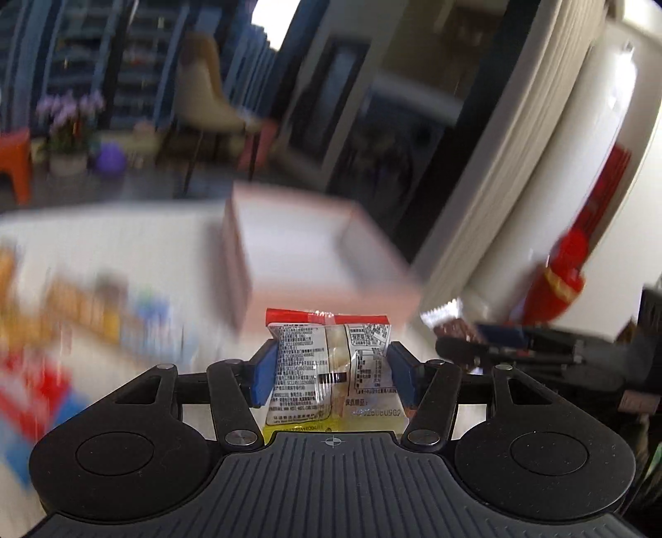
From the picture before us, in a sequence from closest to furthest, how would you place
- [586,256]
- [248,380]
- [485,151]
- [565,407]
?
[565,407], [248,380], [485,151], [586,256]

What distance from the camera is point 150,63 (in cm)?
139.4

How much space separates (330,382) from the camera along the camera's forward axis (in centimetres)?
13.4

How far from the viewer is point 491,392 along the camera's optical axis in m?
0.081

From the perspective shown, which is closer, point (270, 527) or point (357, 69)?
point (270, 527)

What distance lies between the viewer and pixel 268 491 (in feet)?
0.151

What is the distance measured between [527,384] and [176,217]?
0.431 metres

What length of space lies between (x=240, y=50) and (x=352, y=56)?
2.769 ft

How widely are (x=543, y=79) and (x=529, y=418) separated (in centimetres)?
113.2

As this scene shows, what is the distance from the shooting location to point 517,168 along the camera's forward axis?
105.0 cm

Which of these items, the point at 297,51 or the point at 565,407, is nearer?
the point at 565,407

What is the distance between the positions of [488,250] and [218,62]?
1769 millimetres

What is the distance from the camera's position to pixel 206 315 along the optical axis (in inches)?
11.16

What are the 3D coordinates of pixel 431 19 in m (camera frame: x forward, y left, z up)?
(1.478, -0.655, 1.712)

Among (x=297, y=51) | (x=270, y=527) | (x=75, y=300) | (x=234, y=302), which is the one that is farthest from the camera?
(x=297, y=51)

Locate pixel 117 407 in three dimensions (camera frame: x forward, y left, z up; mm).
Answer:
(61, 56, -34)

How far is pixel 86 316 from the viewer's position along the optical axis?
0.186m

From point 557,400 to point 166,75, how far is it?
2310 mm

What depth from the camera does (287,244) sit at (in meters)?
0.439

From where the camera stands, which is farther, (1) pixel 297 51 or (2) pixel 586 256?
(1) pixel 297 51

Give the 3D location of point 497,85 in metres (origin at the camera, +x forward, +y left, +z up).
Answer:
(1.095, -0.756, 0.873)

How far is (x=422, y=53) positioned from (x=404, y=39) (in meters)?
0.202

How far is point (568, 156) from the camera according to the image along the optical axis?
3.801 ft
